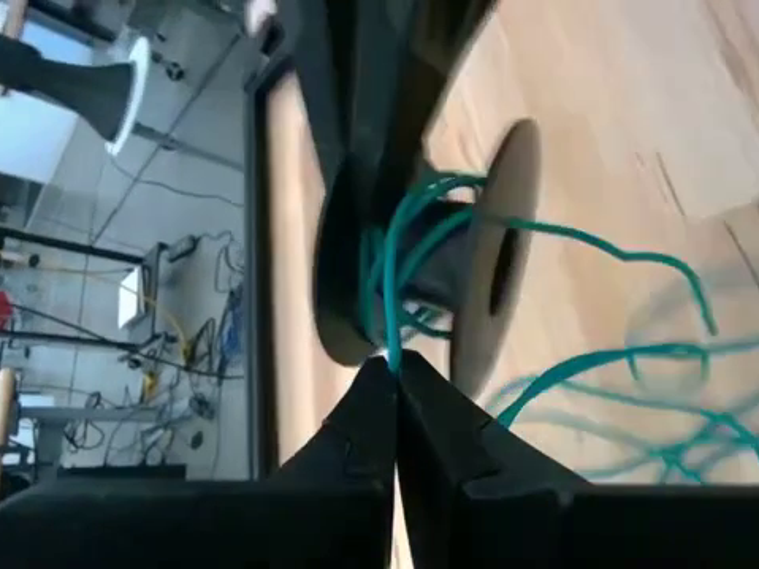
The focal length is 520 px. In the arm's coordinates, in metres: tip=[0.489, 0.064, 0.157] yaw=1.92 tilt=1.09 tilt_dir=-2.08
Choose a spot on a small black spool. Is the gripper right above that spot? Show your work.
Small black spool: pixel (466, 279)
Spot straight below the gripper: (687, 431)
Offset right in the picture ≈ 0.012 m (measured parallel to the ground, though from here the point appears left of the landing spot)
Offset up in the picture ≈ 0.022 m
Picture right, in the arm's axes = (cos(yaw), sin(yaw)) = (cos(1.92), sin(1.92)) = (-0.342, 0.940)
Picture up, in the arm's axes = (-sin(yaw), cos(yaw)) = (-0.940, -0.342)
Move = offset right * picture right + offset up * picture up = 0.012 * (-0.342, 0.940) + 0.022 * (-0.940, -0.342) = (-0.025, 0.004) m
Target = tip + move = (0.489, 0.064) + (-0.025, 0.004) = (0.464, 0.068) m
Distance to move = sqrt((-0.025)^2 + 0.004^2) = 0.025 m
Lined up (within 0.02 m)? 0.025 >= 0.02, so no
